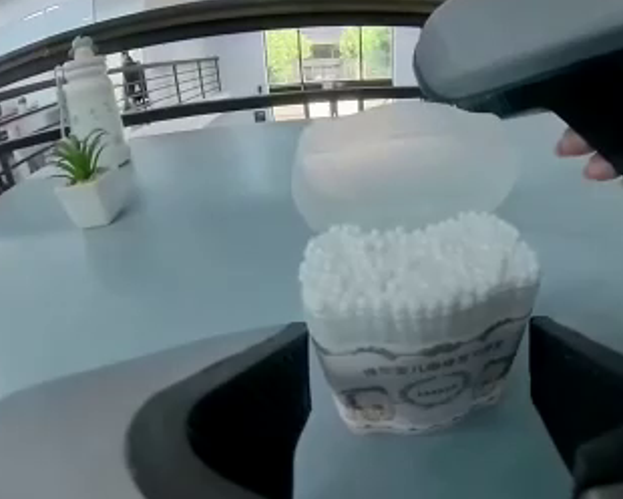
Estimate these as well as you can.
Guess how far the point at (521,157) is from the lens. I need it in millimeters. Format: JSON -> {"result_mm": 308}
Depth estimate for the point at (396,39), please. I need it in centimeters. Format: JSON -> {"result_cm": 510.9}
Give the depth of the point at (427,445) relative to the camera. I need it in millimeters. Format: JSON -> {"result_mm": 104}
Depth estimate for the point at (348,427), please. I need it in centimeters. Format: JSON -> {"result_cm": 11.8}
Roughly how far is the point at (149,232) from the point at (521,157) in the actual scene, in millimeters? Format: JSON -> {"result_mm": 419}
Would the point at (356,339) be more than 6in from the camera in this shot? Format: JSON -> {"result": false}
